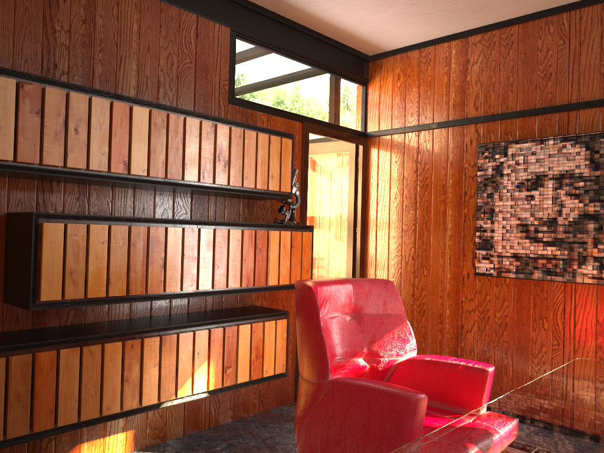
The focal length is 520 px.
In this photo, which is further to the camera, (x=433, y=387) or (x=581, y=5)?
(x=581, y=5)

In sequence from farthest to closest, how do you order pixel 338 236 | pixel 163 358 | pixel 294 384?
pixel 338 236 → pixel 294 384 → pixel 163 358

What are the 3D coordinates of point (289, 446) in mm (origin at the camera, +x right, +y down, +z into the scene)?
(-69, 1188, 2828)

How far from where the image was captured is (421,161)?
12.5 ft

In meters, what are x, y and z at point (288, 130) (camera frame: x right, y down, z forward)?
(-0.09, -0.64, 3.51)

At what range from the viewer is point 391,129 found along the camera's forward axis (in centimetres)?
398

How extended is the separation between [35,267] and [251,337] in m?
1.21

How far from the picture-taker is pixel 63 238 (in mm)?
2127

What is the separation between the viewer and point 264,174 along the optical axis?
293 centimetres

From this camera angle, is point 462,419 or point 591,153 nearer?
point 462,419

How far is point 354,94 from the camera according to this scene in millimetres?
4075

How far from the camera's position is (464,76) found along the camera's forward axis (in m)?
3.60

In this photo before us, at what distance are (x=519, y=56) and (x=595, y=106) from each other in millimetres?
594

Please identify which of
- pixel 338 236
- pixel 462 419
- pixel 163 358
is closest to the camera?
pixel 462 419

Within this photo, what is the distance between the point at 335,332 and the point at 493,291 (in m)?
1.63

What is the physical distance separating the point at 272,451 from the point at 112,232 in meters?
1.42

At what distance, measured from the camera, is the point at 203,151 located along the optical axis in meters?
2.63

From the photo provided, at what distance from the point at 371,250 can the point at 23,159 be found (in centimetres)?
267

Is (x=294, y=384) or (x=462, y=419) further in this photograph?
(x=294, y=384)

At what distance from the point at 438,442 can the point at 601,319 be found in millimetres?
2166

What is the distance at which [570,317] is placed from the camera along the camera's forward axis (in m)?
3.10

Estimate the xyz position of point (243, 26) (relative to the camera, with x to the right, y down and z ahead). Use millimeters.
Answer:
(-358, -1232, 3219)

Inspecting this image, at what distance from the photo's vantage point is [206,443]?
2.83m
